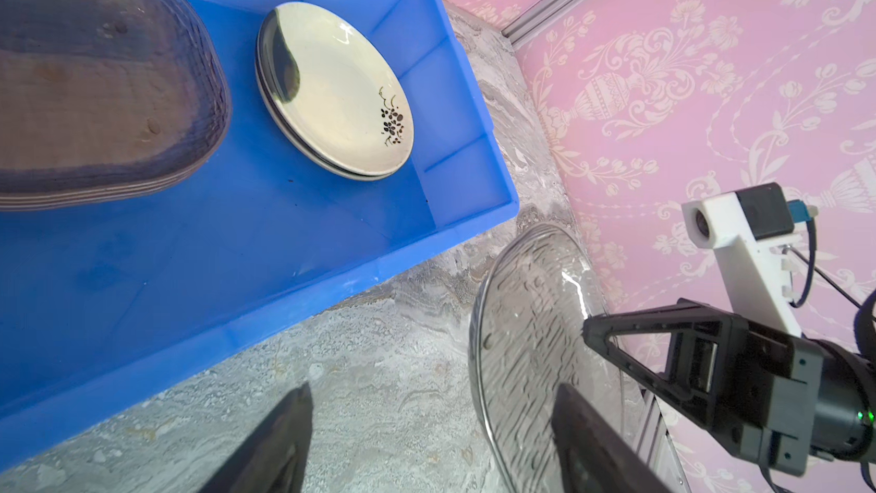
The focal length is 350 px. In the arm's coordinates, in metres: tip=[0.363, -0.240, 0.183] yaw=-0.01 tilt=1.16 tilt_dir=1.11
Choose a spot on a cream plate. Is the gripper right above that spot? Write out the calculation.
Cream plate: pixel (334, 87)
Going straight down, the gripper lands at: (217, 409)
Error right in the image ≈ 0.025 m
Error up in the image ≈ 0.230 m
Image right, in the arm's axes = (cos(yaw), sin(yaw)) = (cos(-0.01), sin(-0.01)) = (1.000, -0.010)
Image up, in the arm's axes = (-sin(yaw), cos(yaw)) = (0.010, 1.000)
Move = error right × image right + error up × image up = 0.025 × (1.000, -0.010) + 0.230 × (0.010, 1.000) = (0.027, 0.230) m
Target = tip + move = (0.363, -0.240) + (0.027, 0.230) = (0.390, -0.010) m
Length of the move = √(0.027² + 0.230²) = 0.232 m
Lined up (within 0.02 m)? 0.232 ≥ 0.02, so no
